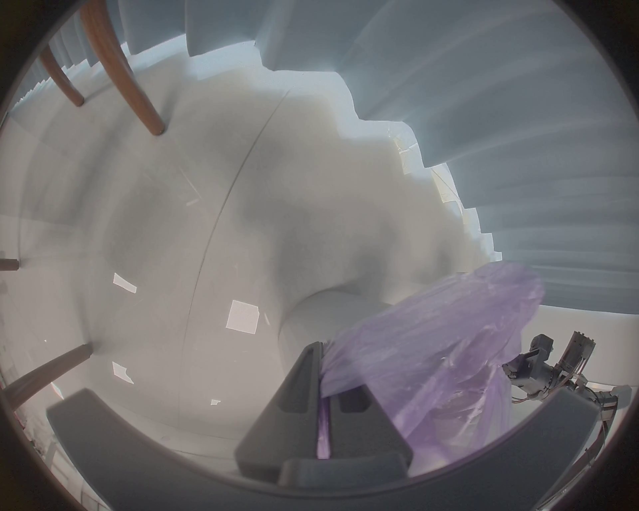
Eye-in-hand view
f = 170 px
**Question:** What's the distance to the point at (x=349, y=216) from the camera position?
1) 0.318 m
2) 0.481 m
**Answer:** 1) 0.318 m

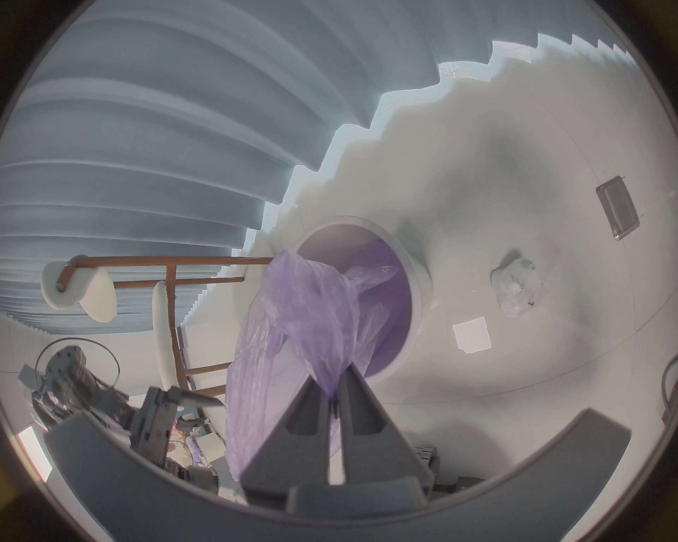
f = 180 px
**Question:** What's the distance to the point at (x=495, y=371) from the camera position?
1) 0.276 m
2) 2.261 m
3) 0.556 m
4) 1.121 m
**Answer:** 1) 0.276 m

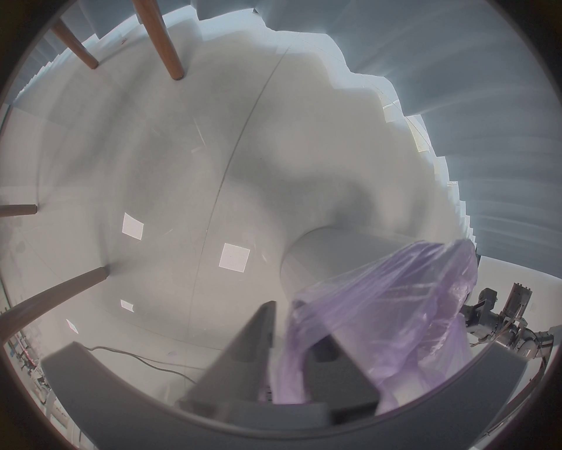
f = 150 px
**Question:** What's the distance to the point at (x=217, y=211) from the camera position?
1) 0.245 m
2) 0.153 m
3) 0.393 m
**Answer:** 1) 0.245 m

